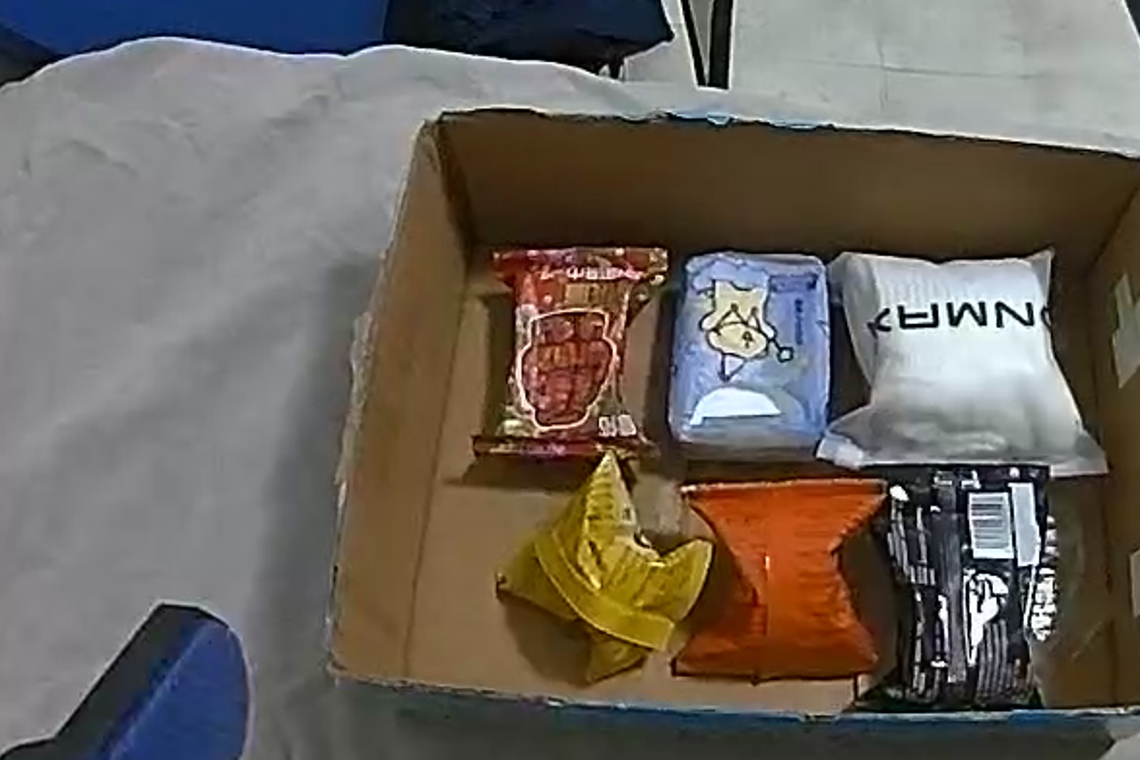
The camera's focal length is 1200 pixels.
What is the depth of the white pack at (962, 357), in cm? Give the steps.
Real size ≈ 9.0 cm
Edges: (962, 262), (962, 462)
Size in the image = 462 - 262 = 200 px
Depth = focal length * real size / size in the image = 1200 * 9.0 / 200 = 54.0 cm
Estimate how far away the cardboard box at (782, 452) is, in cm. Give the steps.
Real size ≈ 26.1 cm
Edges: (764, 718), (805, 126)
Size in the image = sqrt((805 - 764)^2 + (718 - 126)^2) = 593 px
Depth = focal length * real size / size in the image = 1200 * 26.1 / 593 = 52.8 cm
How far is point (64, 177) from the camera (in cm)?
58.8
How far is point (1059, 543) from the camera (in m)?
0.530
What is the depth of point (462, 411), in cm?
55.8
